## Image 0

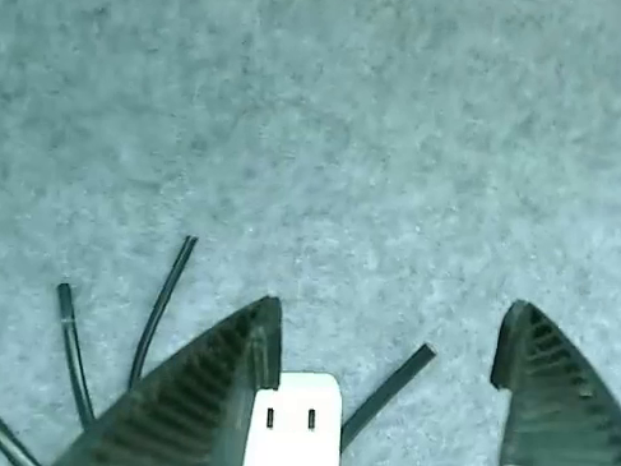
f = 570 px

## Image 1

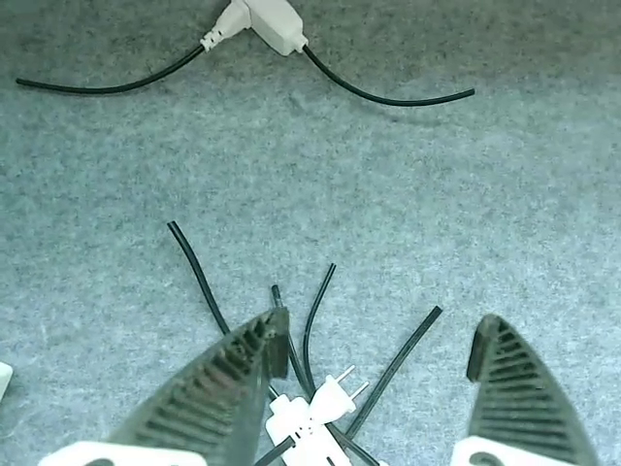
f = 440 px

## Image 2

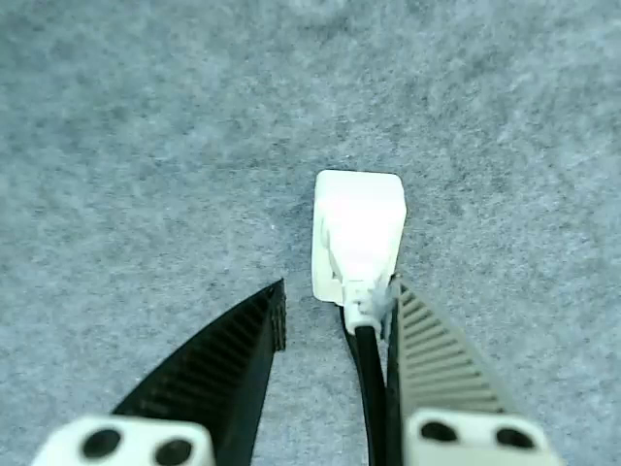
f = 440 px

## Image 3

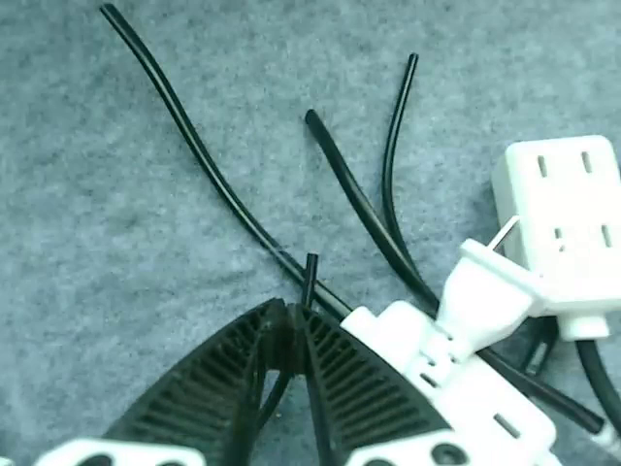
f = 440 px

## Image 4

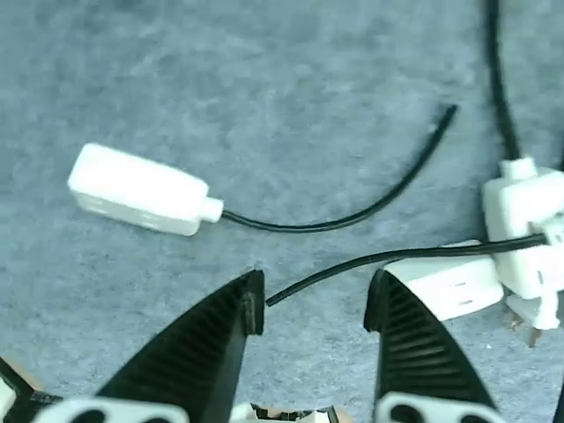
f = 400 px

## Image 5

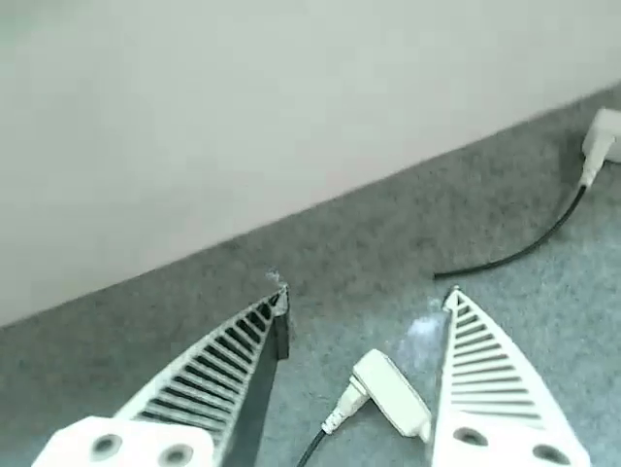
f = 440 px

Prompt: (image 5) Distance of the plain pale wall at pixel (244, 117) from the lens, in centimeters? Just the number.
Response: 27.3

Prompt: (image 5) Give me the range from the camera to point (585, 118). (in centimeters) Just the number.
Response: 33.8

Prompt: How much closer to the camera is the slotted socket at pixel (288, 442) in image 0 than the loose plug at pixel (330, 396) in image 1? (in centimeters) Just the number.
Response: 8.1

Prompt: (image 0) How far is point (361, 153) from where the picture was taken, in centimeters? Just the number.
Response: 19.5

